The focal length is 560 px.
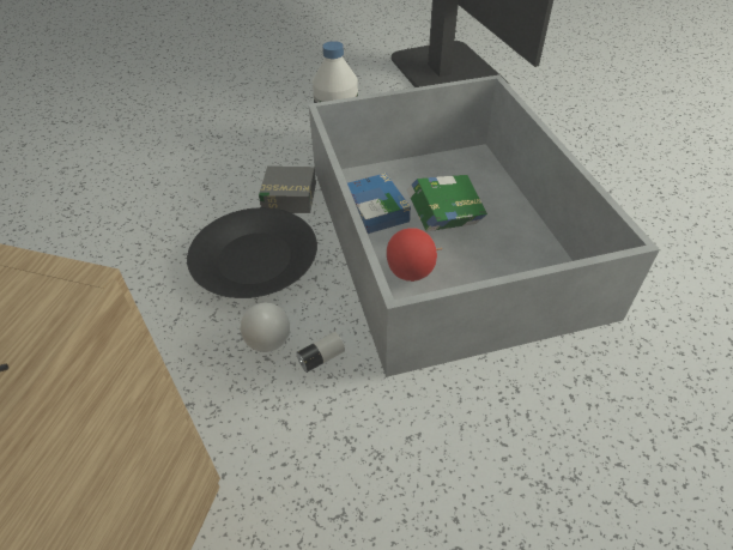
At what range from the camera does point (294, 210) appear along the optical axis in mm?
818

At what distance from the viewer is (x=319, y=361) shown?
622 millimetres

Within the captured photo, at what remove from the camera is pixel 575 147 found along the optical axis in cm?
92.6

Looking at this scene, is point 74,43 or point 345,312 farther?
point 74,43

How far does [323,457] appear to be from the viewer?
563 mm

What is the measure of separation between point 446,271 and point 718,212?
0.420m

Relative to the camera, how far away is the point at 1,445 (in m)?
0.265

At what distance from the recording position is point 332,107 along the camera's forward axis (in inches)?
31.78

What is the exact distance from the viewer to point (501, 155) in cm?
88.5

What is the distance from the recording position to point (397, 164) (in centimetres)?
89.6

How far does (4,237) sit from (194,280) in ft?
1.008

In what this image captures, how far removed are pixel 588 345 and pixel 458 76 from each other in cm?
63.9

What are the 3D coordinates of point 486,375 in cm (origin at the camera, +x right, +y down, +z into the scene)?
(13.5, 11.3, 62.7)

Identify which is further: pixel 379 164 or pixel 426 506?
pixel 379 164

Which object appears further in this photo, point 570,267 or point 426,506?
point 570,267

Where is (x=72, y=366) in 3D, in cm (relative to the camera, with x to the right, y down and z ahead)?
(-16.1, 5.0, 30.3)

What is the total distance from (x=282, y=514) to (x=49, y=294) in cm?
31.5
